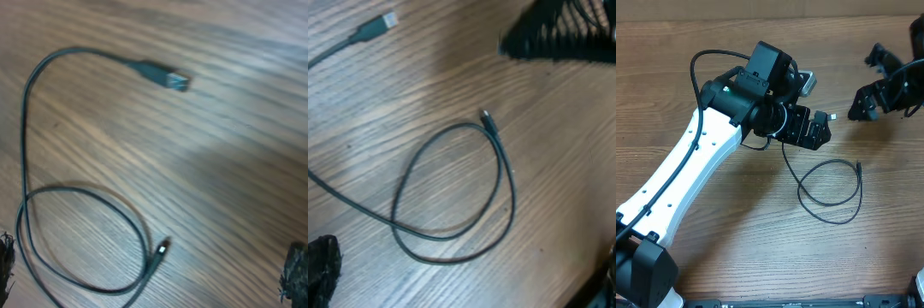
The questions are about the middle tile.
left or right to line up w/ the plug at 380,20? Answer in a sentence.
The plug at 380,20 is positioned to the gripper's left.
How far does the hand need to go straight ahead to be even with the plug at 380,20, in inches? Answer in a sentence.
Looking down the gripper's axis, the fingertips are behind the plug at 380,20 by 8.3 inches.
